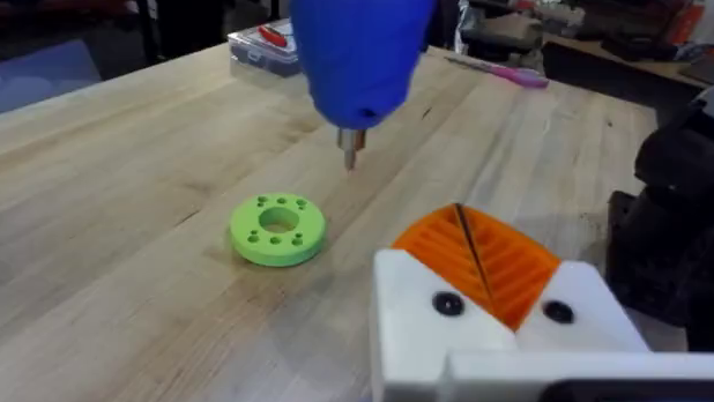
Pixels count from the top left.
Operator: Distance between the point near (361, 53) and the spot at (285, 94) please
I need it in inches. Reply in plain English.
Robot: Just about 21.8 inches.
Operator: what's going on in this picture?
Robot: a round green piece with holes sits on a wooden tabletop, with a blue object with a metal tip above it and white and orange gripper parts at the lower right.
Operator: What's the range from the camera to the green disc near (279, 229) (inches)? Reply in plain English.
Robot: The green disc near (279, 229) sits about 16.3 inches away.
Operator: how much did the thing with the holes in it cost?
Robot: i can't tell its price from a photo.
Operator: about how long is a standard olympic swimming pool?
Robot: 50 metres
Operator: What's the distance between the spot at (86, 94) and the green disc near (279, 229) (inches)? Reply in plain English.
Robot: Close to 15.2 inches.
